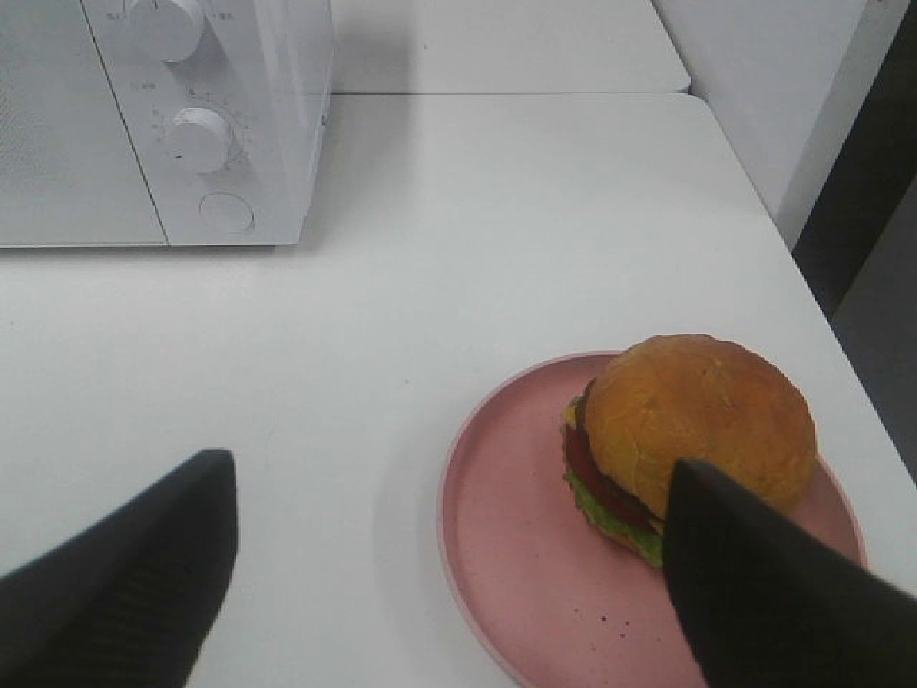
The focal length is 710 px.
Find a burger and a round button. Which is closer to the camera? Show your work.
Burger: pixel (682, 394), depth: about 31.3 cm
Round button: pixel (227, 214), depth: about 49.6 cm
Depths: 31.3 < 49.6
Closer: burger
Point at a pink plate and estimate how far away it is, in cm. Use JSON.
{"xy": [565, 608], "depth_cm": 34.2}
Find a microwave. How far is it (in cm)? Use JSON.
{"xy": [164, 121], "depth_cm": 44.5}
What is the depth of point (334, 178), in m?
0.601
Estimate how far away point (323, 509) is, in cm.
38.7
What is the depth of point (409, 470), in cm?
40.4
